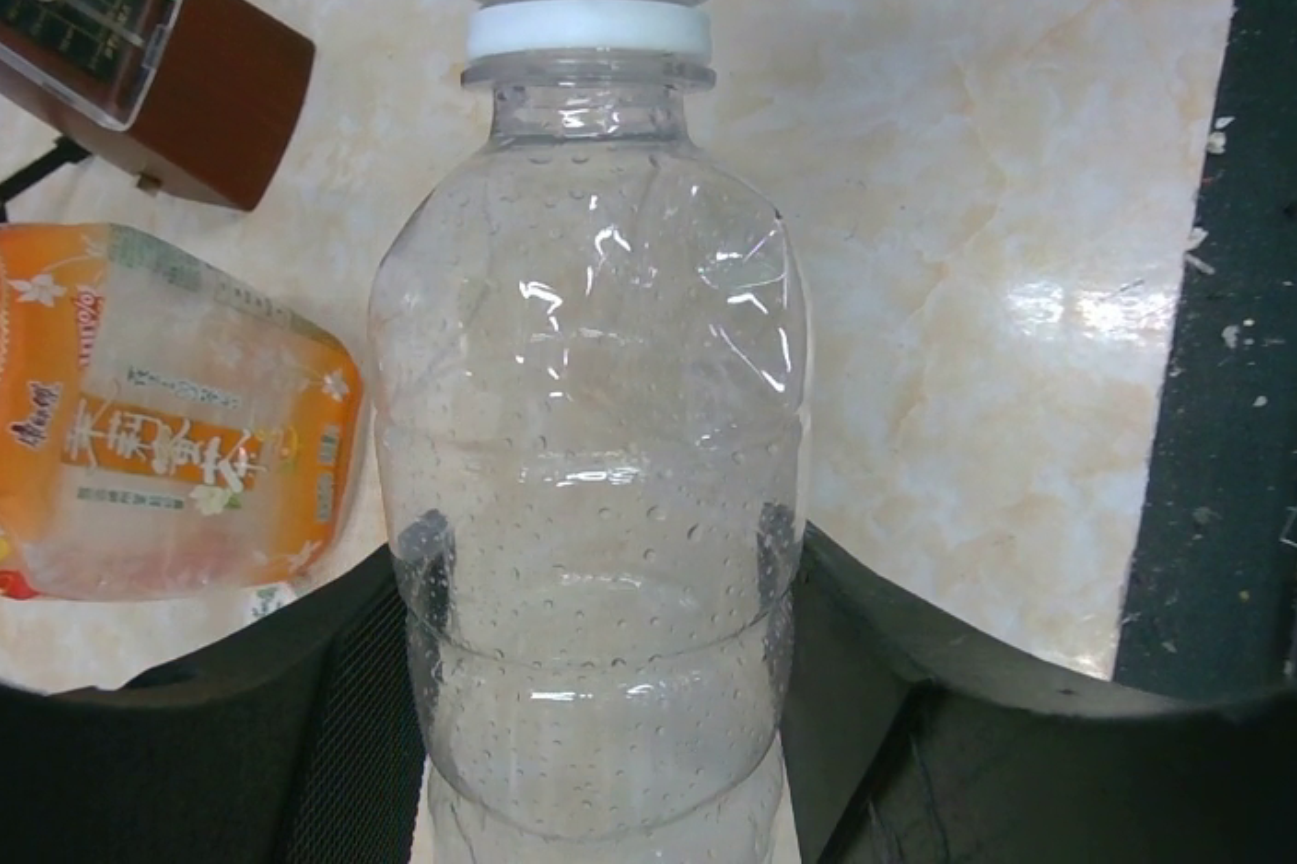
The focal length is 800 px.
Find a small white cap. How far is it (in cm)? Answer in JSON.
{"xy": [605, 24], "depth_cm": 9.4}
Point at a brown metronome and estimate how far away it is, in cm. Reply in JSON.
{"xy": [150, 63], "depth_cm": 33.9}
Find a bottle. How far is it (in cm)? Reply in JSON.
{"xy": [588, 310], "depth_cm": 9.0}
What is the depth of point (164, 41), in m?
0.340
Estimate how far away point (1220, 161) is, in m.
0.227
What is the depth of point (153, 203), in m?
0.430
